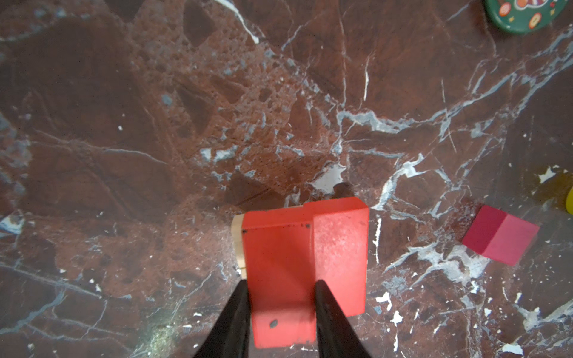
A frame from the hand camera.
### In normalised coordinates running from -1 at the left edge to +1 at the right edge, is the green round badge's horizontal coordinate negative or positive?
Positive

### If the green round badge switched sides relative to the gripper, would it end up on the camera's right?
No

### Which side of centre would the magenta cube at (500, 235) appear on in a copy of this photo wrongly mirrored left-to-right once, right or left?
Left

